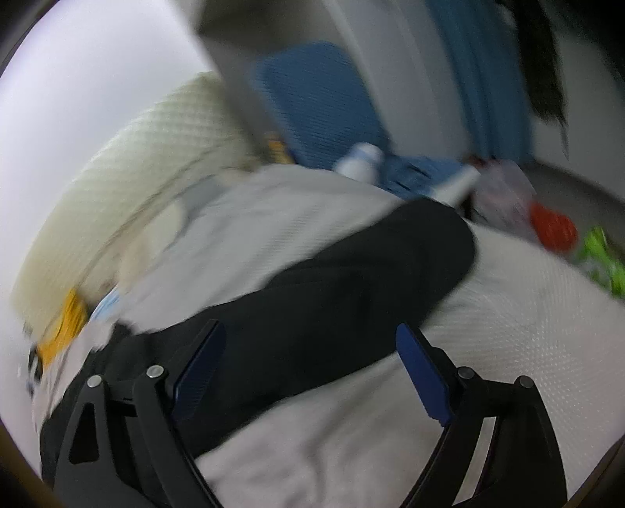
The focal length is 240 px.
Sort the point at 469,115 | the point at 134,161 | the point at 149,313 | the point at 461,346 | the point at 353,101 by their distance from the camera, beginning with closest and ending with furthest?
the point at 461,346
the point at 149,313
the point at 353,101
the point at 134,161
the point at 469,115

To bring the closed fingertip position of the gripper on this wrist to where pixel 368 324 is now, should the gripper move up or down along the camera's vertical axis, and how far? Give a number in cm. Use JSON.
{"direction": "down", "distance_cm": 2.4}

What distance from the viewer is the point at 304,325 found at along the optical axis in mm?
207

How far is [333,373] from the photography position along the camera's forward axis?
0.201 metres

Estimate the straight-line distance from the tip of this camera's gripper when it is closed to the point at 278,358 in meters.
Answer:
0.094

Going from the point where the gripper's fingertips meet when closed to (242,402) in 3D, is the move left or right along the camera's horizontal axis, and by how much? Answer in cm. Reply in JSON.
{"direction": "left", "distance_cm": 6.7}

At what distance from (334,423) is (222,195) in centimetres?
68.5

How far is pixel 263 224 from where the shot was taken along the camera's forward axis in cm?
48.9

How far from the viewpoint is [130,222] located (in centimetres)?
83.7

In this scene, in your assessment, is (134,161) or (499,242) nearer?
(499,242)

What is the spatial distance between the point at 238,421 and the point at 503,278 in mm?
325

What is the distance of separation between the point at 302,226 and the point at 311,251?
0.236 ft

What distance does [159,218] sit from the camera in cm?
74.4

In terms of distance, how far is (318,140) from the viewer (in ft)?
2.253

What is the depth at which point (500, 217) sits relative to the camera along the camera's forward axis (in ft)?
2.662

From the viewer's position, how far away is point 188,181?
90.6cm

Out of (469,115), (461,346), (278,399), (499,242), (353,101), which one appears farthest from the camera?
(469,115)

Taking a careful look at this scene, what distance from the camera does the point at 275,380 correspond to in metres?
0.197

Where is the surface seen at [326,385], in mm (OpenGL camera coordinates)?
(16, -120, -205)

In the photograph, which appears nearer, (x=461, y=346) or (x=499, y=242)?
(x=461, y=346)

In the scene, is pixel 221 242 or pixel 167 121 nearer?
pixel 221 242

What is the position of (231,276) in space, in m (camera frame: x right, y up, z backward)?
(-0.140, -0.032, -0.411)

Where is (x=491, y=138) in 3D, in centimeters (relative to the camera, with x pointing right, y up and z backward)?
(110.9, 73.3, -100.9)

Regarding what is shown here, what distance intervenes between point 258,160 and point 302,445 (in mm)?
1090

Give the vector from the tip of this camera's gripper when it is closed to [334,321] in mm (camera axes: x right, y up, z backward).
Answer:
(20, -20, -80)

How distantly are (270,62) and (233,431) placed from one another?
82.9cm

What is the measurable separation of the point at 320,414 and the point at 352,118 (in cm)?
81.5
